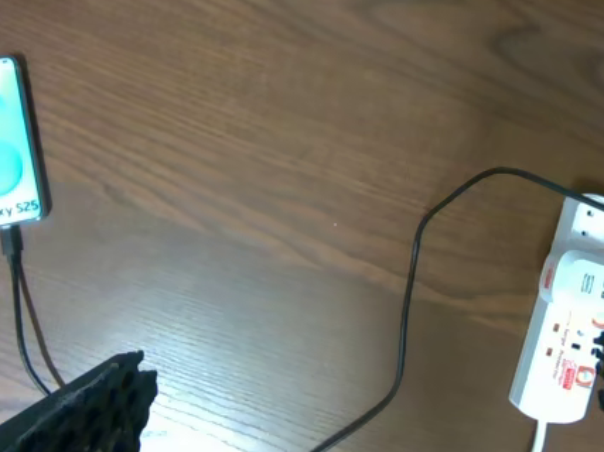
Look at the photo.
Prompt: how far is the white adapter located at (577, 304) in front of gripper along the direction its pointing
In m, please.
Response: Around 0.239 meters forward.

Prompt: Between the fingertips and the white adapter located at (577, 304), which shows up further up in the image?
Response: In the image, the white adapter located at (577, 304) appears further up.

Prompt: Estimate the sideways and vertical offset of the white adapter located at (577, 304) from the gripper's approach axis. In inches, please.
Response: Move 7.1 inches to the right and 6.2 inches down.

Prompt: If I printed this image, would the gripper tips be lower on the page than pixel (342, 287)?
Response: Yes.

